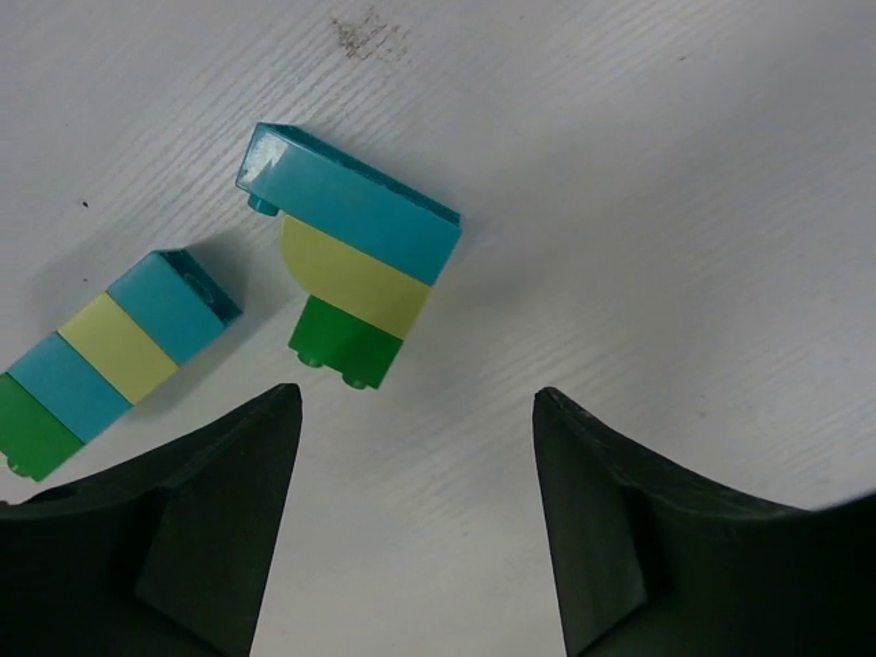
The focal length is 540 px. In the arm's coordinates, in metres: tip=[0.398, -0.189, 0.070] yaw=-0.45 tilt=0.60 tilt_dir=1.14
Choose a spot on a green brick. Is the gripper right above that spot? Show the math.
Green brick: at (333, 338)
Spot straight below the gripper: (419, 346)
Offset right in the image ≈ -0.024 m
Offset up in the image ≈ 0.012 m
Image right, in the arm's axes = (cos(yaw), sin(yaw)) = (cos(-0.45), sin(-0.45)) = (0.900, -0.435)
Image up, in the arm's axes = (-sin(yaw), cos(yaw)) = (0.435, 0.900)
Move = offset right · image right + offset up · image up = -0.024 · (0.900, -0.435) + 0.012 · (0.435, 0.900) = (-0.016, 0.021) m
Target = tip + move = (0.398, -0.189) + (-0.016, 0.021) = (0.382, -0.168) m
Distance to move = √((-0.016)² + 0.021²) = 0.026 m
Lined up (within 0.02 m)? 0.026 ≥ 0.02, so no
